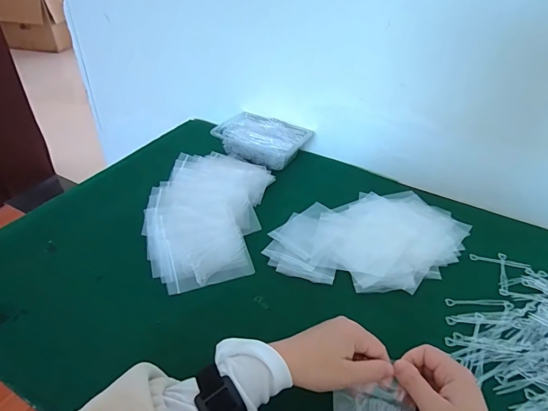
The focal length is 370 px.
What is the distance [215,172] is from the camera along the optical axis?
0.636 m

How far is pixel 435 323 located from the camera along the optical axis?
471mm

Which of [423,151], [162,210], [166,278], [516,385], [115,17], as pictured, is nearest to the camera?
[516,385]

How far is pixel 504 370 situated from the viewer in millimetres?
424

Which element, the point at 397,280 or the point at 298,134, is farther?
the point at 298,134

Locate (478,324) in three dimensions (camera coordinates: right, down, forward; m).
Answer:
(0.260, 0.151, 0.470)

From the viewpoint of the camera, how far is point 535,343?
448 millimetres

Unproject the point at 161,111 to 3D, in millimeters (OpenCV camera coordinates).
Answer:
(-345, -287, 1130)

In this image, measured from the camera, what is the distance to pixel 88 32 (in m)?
0.935

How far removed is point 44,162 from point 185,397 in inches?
95.52

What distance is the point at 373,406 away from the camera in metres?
0.362

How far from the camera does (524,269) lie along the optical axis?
54.7 centimetres

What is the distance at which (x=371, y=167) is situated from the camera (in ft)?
2.513

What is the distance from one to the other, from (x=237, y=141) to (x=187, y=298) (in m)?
0.340

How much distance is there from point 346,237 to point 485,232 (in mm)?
238

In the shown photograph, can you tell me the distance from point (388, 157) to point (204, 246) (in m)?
0.437

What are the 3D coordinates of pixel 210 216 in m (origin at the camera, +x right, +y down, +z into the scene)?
(-0.099, 0.017, 0.572)

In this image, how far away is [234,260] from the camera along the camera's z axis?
1.733 ft

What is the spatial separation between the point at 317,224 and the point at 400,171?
26.1cm

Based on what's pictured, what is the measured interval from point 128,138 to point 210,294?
809mm

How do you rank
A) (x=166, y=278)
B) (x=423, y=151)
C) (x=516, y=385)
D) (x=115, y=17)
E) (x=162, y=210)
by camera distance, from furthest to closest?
1. (x=115, y=17)
2. (x=423, y=151)
3. (x=162, y=210)
4. (x=166, y=278)
5. (x=516, y=385)

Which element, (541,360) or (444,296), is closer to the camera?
(541,360)

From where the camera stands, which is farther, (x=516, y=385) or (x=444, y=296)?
(x=444, y=296)
